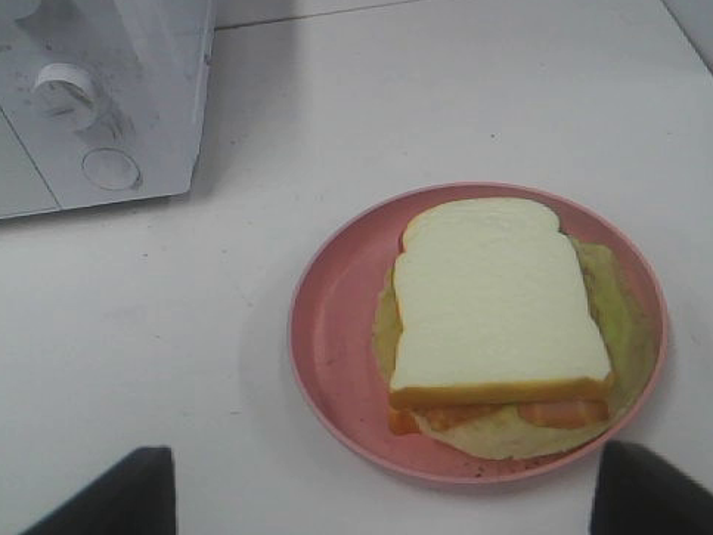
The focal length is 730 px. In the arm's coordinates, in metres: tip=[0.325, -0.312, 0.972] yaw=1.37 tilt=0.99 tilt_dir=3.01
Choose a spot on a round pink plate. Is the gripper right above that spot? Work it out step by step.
Round pink plate: pixel (328, 327)
Where the gripper would land: below the picture
Offset right in the picture: about -0.054 m
Offset up in the picture: about 0.203 m
Picture right, in the arm's axes = (cos(yaw), sin(yaw)) = (cos(1.37), sin(1.37)) = (0.199, 0.980)
Picture up, in the arm's axes = (-sin(yaw), cos(yaw)) = (-0.980, 0.199)
Move = offset right * picture right + offset up * picture up = -0.054 * (0.199, 0.980) + 0.203 * (-0.980, 0.199) = (-0.210, -0.013) m
New position = tip + move = (0.325, -0.312) + (-0.210, -0.013) = (0.115, -0.325) m
Distance to move = sqrt((-0.210)^2 + (-0.013)^2) = 0.210 m
Lined up (within 0.02 m)? 0.210 >= 0.02, so no
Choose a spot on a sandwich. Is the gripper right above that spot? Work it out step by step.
Sandwich: pixel (495, 297)
Where the gripper would land: below the picture
Offset right in the picture: about 0.044 m
Offset up in the picture: about 0.185 m
Picture right, in the arm's axes = (cos(yaw), sin(yaw)) = (cos(1.37), sin(1.37)) = (0.199, 0.980)
Picture up, in the arm's axes = (-sin(yaw), cos(yaw)) = (-0.980, 0.199)
Move = offset right * picture right + offset up * picture up = 0.044 * (0.199, 0.980) + 0.185 * (-0.980, 0.199) = (-0.173, 0.080) m
New position = tip + move = (0.325, -0.312) + (-0.173, 0.080) = (0.152, -0.232) m
Distance to move = sqrt((-0.173)^2 + 0.080^2) = 0.191 m
Lined up (within 0.02 m)? 0.191 >= 0.02, so no
